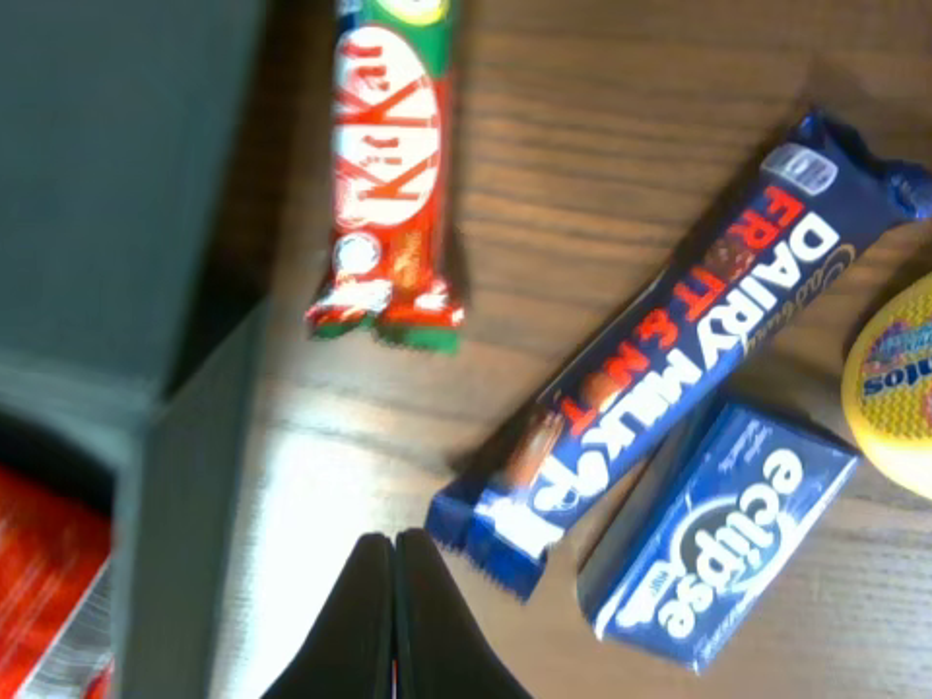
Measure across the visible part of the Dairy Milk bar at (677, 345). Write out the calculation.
True size ~ 14.0 cm
Opposite edges: (454, 551), (880, 159)
Size in the image = sqrt((880 - 454)**2 + (551 - 159)**2) = 579 px
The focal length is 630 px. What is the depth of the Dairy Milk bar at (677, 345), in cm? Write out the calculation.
Depth = focal length * true size / size in the image = 630 * 14.0 / 579 = 15.2 cm
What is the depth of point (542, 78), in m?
0.150
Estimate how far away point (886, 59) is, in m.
0.145
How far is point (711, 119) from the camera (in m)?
0.152
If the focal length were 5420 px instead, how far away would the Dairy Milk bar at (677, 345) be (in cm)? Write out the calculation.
Depth = focal length * true size / size in the image = 5420 * 14.0 / 579 = 131.1 cm
